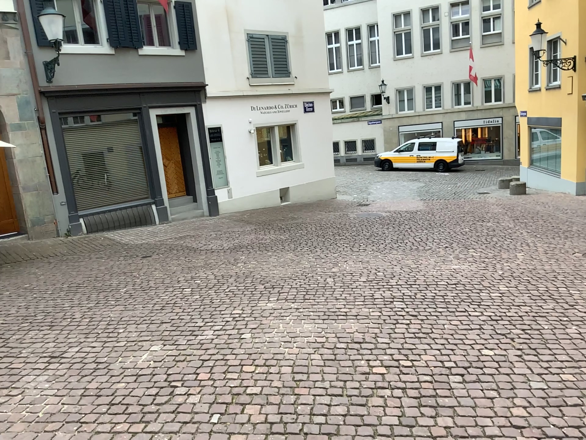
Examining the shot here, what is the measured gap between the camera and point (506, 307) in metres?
4.69

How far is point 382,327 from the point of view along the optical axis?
4.25 meters

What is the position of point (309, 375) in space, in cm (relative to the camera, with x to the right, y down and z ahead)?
(14, 107, 335)

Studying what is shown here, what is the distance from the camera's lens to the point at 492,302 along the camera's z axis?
4.84 meters

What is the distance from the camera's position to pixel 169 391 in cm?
320

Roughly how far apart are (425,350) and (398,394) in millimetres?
761

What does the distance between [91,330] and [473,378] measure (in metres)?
3.32

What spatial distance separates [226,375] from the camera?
3.40 m

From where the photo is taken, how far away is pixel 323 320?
4461mm

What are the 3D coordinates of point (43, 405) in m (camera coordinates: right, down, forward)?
(-1.53, 1.16, 3.06)

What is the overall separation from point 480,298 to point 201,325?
2.82 meters

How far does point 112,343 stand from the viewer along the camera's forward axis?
4129 millimetres

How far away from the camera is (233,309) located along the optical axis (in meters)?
4.91

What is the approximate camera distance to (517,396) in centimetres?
300

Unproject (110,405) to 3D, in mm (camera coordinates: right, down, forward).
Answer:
(-1112, 1156, 3043)
